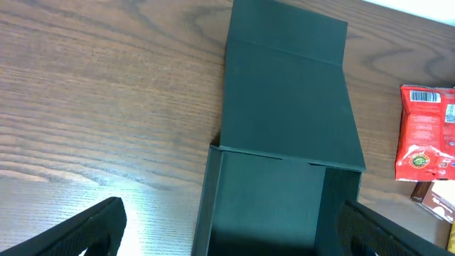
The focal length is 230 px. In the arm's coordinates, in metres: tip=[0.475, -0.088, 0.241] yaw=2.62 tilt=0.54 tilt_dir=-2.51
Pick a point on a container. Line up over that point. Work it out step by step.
Container: pixel (284, 142)
Spot straight below the gripper: (187, 156)
Gap right in the picture ~ 0.115 m
Gap up in the picture ~ 0.023 m
Picture right, in the arm's axes = (cos(yaw), sin(yaw)) = (cos(2.62), sin(2.62)) = (-0.867, 0.498)
Picture up, in the arm's axes = (-sin(yaw), cos(yaw)) = (-0.498, -0.867)
Move = gap right * picture right + gap up * picture up = 0.115 * (-0.867, 0.498) + 0.023 * (-0.498, -0.867) = (-0.111, 0.037) m
Goal = tip + move = (0.475, -0.088) + (-0.111, 0.037) = (0.364, -0.051) m
Distance to move = sqrt((-0.111)**2 + 0.037**2) = 0.117 m
Lined up before moving (within 0.02 m)? 0.117 >= 0.02, so no
